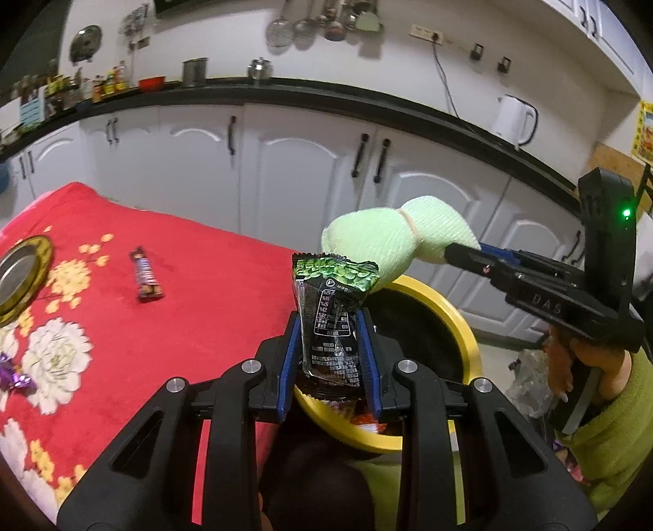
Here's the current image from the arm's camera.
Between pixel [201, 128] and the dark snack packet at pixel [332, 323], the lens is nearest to the dark snack packet at pixel [332, 323].
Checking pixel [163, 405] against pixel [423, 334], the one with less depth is pixel [163, 405].
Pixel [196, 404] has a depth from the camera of 60 mm.
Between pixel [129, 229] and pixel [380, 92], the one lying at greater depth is pixel [380, 92].
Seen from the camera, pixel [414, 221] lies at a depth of 193 mm.
